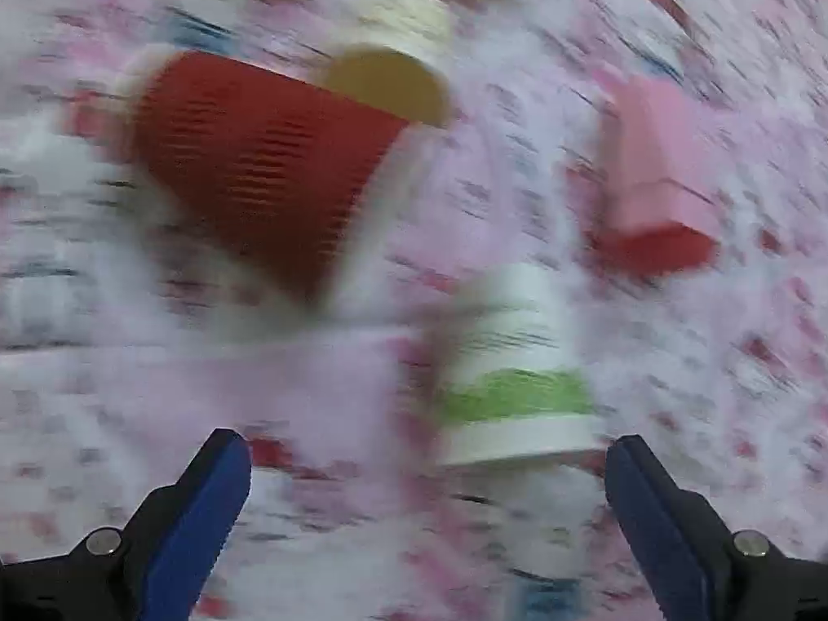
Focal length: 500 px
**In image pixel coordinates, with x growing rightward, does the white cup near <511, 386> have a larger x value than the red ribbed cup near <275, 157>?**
Yes.

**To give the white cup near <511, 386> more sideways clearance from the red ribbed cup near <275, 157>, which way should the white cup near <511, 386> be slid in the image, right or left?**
Right.

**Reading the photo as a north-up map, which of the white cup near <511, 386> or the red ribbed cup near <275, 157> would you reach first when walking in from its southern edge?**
The white cup.

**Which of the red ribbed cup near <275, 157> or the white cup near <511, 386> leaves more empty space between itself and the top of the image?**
The white cup.

